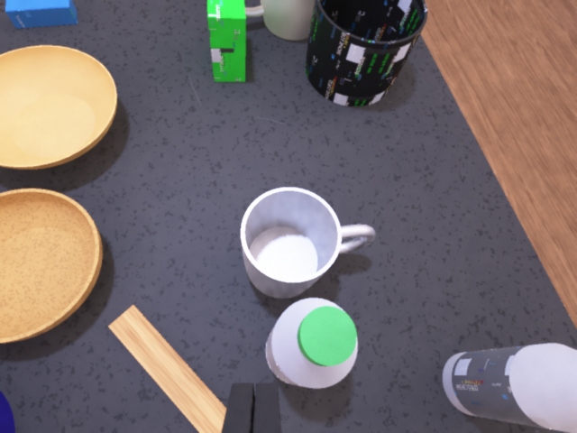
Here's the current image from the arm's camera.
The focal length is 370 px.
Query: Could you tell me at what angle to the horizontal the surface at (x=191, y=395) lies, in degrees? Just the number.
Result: 0
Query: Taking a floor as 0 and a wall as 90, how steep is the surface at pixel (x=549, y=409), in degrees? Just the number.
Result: 68
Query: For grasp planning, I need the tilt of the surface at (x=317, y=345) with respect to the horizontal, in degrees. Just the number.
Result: 0
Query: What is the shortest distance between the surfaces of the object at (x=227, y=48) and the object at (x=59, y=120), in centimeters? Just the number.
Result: 10
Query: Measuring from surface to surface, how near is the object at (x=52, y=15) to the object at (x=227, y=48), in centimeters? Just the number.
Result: 15
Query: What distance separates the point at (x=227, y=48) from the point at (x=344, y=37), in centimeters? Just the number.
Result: 12
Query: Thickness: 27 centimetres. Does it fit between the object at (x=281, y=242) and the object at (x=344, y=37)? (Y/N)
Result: N
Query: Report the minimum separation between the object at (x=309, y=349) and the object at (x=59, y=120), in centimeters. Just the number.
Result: 22
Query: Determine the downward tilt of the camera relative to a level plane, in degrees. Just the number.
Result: 66
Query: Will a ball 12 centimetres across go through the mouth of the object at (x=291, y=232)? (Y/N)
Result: N
